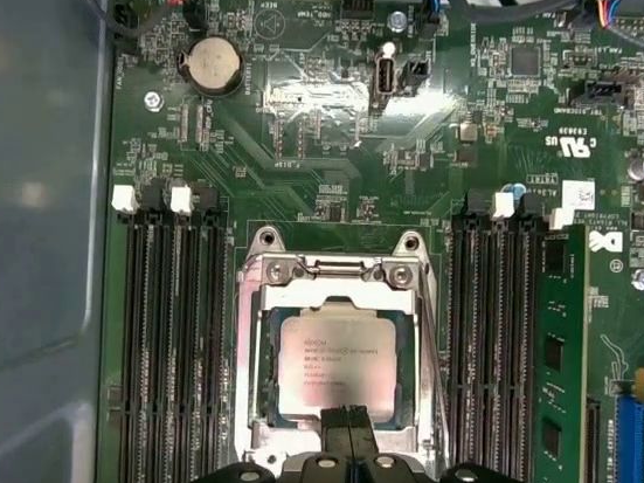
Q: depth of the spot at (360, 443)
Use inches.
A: 5.0 in.
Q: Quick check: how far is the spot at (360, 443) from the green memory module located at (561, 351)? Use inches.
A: 3.2 in.
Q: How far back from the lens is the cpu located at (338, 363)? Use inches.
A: 6.7 in.
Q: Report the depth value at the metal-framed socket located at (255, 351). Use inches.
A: 6.9 in.
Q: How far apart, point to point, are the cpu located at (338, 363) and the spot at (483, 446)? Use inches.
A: 2.6 in.
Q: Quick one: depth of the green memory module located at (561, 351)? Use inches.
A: 6.3 in.
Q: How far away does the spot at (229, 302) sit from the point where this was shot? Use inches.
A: 7.0 in.
